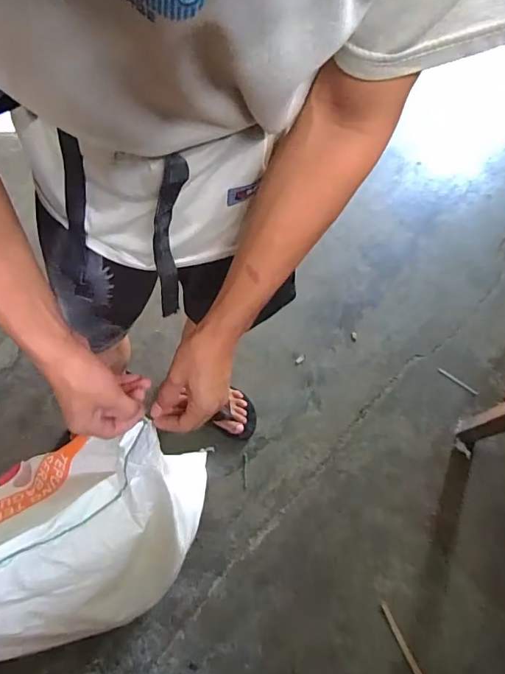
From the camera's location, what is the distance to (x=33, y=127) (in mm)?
400

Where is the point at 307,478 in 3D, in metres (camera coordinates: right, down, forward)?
(0.132, 0.342, 1.095)

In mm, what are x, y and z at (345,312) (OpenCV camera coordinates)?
(266, -70, 1287)

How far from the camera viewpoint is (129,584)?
0.57 metres

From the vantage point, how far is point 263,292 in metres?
0.39

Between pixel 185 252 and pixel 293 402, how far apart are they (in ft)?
2.46

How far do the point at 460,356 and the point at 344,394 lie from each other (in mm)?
354

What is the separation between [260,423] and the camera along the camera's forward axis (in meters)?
1.13

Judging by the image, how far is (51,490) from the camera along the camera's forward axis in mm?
601

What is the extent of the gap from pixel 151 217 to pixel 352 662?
98.9 centimetres

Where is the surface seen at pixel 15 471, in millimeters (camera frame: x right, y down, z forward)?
(-363, 204, 671)

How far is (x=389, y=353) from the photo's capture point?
4.107 ft

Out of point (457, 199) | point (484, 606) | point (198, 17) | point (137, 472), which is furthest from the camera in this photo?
point (457, 199)

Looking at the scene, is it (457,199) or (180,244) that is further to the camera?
(457,199)

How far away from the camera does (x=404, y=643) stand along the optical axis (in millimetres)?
977

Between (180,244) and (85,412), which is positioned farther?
(180,244)

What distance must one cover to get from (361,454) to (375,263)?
1.907 feet

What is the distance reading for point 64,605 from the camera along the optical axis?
50.2 cm

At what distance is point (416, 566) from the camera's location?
1.05 metres

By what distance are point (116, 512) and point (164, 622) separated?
0.59 metres

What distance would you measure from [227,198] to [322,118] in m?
0.13

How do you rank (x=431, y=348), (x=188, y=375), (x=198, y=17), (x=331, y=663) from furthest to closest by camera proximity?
(x=431, y=348), (x=331, y=663), (x=188, y=375), (x=198, y=17)
